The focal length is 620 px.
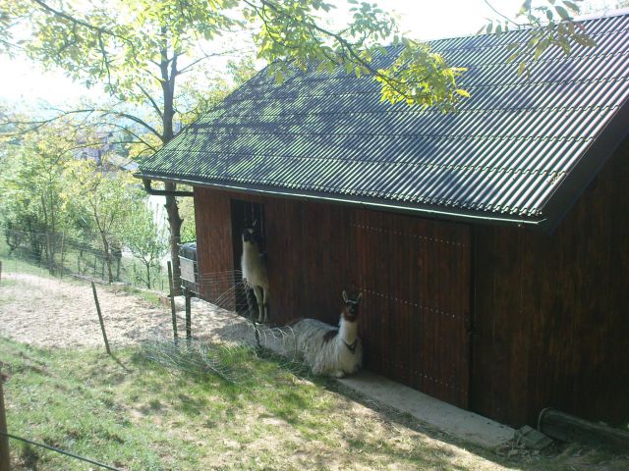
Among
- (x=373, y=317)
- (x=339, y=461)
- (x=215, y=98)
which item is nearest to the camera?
(x=339, y=461)

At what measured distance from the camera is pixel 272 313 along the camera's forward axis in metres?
11.3

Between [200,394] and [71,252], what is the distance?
46.8 ft

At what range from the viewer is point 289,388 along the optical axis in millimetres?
8398

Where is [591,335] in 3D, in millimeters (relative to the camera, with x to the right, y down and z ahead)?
(3326, 1199, 7512)

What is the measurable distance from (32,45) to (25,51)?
0.19 meters

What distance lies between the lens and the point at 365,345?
358 inches

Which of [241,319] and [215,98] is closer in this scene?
[241,319]

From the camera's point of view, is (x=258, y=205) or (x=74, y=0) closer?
(x=74, y=0)

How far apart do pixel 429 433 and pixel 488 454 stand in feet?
2.56

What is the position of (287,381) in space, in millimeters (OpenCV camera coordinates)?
(-375, 2027, 8680)

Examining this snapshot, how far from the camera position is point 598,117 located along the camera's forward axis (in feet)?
22.6

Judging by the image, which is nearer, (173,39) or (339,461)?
(339,461)

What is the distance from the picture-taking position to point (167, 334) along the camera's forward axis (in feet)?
34.1

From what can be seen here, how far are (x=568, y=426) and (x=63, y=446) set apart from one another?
16.5ft

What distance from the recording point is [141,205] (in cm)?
3394

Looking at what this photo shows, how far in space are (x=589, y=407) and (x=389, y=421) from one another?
2.51 metres

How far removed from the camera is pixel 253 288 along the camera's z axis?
11461 mm

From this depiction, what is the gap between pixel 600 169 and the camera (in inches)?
269

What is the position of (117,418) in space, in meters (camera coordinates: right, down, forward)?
(-2.09, 1.94, 6.63)

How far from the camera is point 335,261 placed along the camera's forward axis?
953cm

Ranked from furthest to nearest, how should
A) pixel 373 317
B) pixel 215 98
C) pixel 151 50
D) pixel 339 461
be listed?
pixel 215 98
pixel 151 50
pixel 373 317
pixel 339 461

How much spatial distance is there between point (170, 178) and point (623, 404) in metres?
8.73
